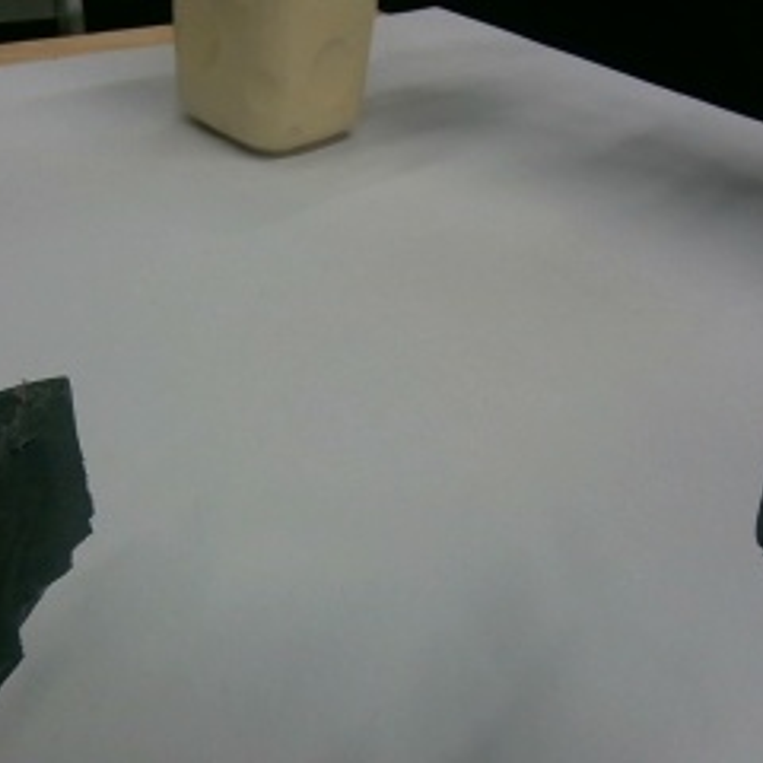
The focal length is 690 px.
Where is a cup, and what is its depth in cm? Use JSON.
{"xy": [278, 71], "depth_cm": 32.6}
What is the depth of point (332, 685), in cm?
15.7
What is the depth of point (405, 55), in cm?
53.0
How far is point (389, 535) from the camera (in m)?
0.191
